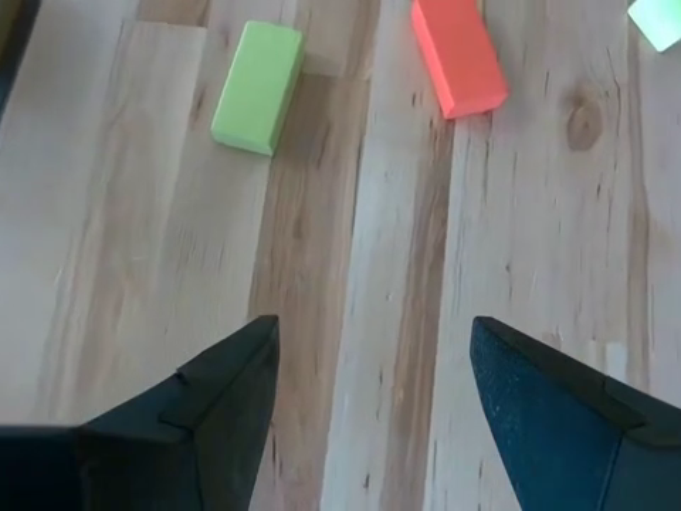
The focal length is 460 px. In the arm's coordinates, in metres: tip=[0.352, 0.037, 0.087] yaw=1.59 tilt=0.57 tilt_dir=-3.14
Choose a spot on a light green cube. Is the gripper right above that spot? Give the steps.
Light green cube: pixel (257, 92)
Spot straight below the gripper: (362, 351)
Gap right in the image ≈ -0.048 m
Gap up in the image ≈ 0.118 m
Image right, in the arm's axes = (cos(yaw), sin(yaw)) = (cos(1.59), sin(1.59)) = (-0.019, 1.000)
Image up, in the arm's axes = (-sin(yaw), cos(yaw)) = (-1.000, -0.019)
Move = gap right * image right + gap up * image up = -0.048 * (-0.019, 1.000) + 0.118 * (-1.000, -0.019) = (-0.117, -0.050) m
Goal = tip + move = (0.352, 0.037) + (-0.117, -0.050) = (0.235, -0.013) m
Distance to move = sqrt((-0.117)^2 + (-0.050)^2) = 0.127 m
Lined up (within 0.02 m)? 0.127 >= 0.02, so no
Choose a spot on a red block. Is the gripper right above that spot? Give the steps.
Red block: pixel (449, 29)
Spot straight below the gripper: (362, 351)
Gap right in the image ≈ 0.044 m
Gap up in the image ≈ 0.152 m
Image right, in the arm's axes = (cos(yaw), sin(yaw)) = (cos(1.59), sin(1.59)) = (-0.019, 1.000)
Image up, in the arm's axes = (-sin(yaw), cos(yaw)) = (-1.000, -0.019)
Move = gap right * image right + gap up * image up = 0.044 * (-0.019, 1.000) + 0.152 * (-1.000, -0.019) = (-0.153, 0.041) m
Goal = tip + move = (0.352, 0.037) + (-0.153, 0.041) = (0.199, 0.078) m
Distance to move = sqrt((-0.153)^2 + 0.041^2) = 0.158 m
Lined up (within 0.02 m)? 0.158 >= 0.02, so no
